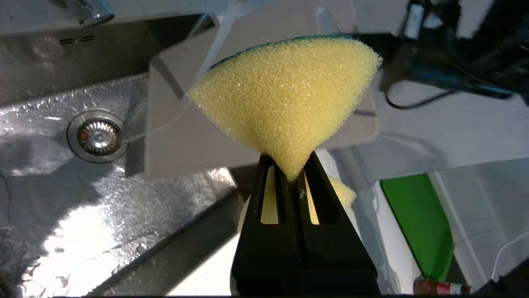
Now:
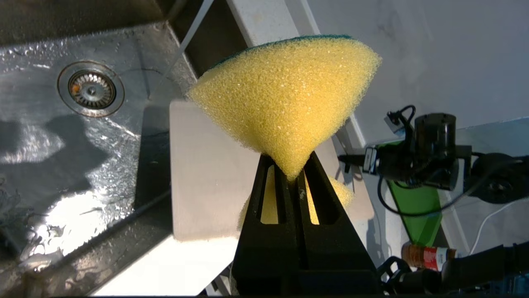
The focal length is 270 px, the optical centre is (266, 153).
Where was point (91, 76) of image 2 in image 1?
[99, 123]
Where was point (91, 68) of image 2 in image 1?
[99, 116]
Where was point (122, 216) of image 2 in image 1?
[126, 261]
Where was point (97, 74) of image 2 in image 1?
[105, 121]
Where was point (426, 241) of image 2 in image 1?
[439, 274]
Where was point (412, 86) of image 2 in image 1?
[412, 122]
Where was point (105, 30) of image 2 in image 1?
[113, 79]
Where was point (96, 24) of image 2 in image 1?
[104, 75]
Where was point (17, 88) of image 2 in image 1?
[29, 141]
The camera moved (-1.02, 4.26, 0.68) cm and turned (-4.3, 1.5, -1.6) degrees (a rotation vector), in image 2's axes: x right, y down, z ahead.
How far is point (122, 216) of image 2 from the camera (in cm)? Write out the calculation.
Match in image 1: (126, 261)
Lens distortion: small
With the camera's turn undone = (126, 261) rotated by (4.3, -1.5, 1.6) degrees = (118, 236)
Shift in y = 236 − 216 = 20 px
Pixels from centre = 236 − 153 = 83 px
Depth = (focal length × move down − pixels from centre × move ahead) ÷ shift = (270 × 4.26 − 83 × 0.68) ÷ 20 = (1150.2 − 56.44) ÷ 20 = 1093.76 ÷ 20 = 54.7 cm
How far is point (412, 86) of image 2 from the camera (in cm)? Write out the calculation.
Match in image 1: (412, 122)
Lens distortion: small
With the camera's turn undone = (412, 122) rotated by (4.3, -1.5, 1.6) degrees = (406, 106)
Shift in y = 106 − 86 = 20 px
Pixels from centre = 106 − 153 = -47 px
Depth = (focal length × move down − pixels from centre × move ahead) ÷ shift = (270 × 4.26 − (-47) × 0.68) ÷ 20 = (1150.2 − (-31.96)) ÷ 20 = 1182.16 ÷ 20 = 59.1 cm
